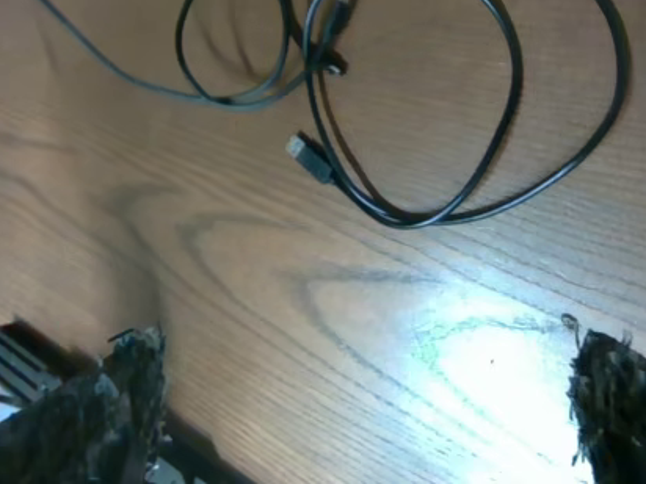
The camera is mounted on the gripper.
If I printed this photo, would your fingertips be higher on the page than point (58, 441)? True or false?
True.
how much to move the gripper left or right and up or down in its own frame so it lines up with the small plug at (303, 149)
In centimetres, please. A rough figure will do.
4 centimetres left and 4 centimetres down.
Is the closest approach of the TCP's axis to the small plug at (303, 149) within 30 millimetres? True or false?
False
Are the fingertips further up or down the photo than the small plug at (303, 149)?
Down.
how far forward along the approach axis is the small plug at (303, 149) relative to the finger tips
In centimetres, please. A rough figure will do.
Approx. 25 centimetres.
